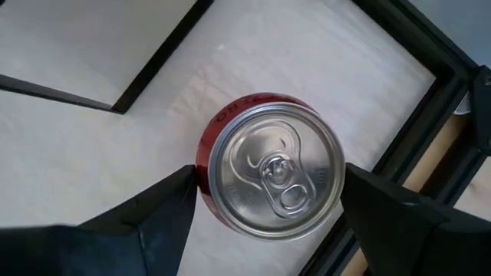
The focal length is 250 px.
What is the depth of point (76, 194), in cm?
20.3
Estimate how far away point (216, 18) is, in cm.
21.0
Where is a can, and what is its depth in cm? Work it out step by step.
Position in the image: (270, 157)
Edges: (198, 148), (342, 184)
Size in the image = √((342 − 198)² + (184 − 148)²) = 148 px
Real size ≈ 6.0 cm
Distance from the camera = focal length × real size ÷ size in the image = 250 × 6.0 ÷ 148 = 10.1 cm
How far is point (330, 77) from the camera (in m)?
0.224
